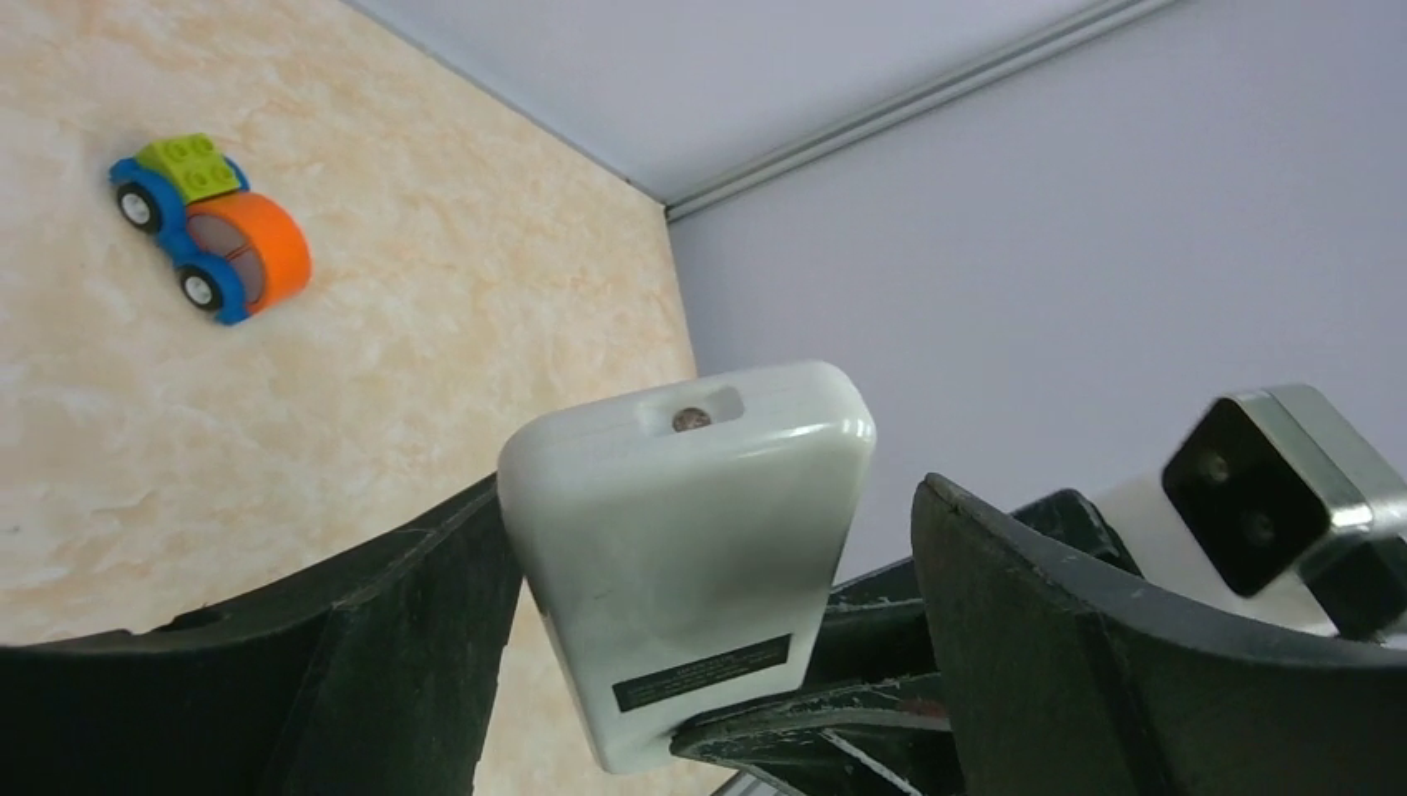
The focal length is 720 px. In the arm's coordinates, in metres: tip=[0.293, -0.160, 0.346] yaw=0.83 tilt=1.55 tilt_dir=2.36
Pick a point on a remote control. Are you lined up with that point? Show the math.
Remote control: pixel (689, 531)
Where the gripper would land if lowered vertically: left of the image
Gap right in the image: about -0.029 m, ignoring height (the point only appears right of the landing spot because of the viewpoint)
Gap up in the image: about -0.026 m
Image right, in the arm's axes = (cos(yaw), sin(yaw)) = (cos(0.83), sin(0.83)) = (0.675, 0.738)
Image up, in the arm's axes = (-sin(yaw), cos(yaw)) = (-0.738, 0.675)
Move = gap right * image right + gap up * image up = -0.029 * (0.675, 0.738) + (-0.026) * (-0.738, 0.675) = (0.000, -0.039) m
New position = tip + move = (0.293, -0.160) + (0.000, -0.039) = (0.293, -0.199) m
Distance to move = sqrt(0.000^2 + (-0.039)^2) = 0.039 m
Lined up (within 0.02 m)? 0.039 >= 0.02, so no
